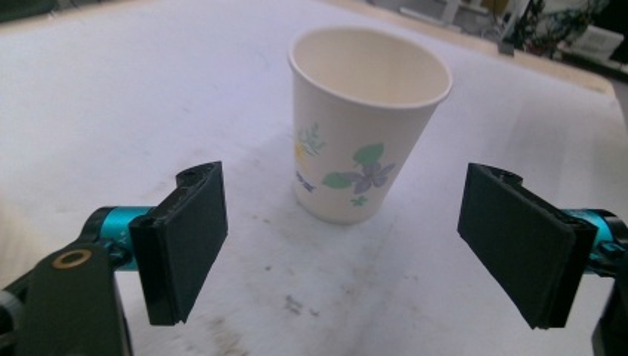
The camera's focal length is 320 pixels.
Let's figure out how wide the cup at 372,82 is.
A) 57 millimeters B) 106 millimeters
A) 57 millimeters
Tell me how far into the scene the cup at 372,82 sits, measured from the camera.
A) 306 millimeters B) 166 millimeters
B) 166 millimeters
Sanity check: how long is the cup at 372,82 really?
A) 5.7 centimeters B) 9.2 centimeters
B) 9.2 centimeters
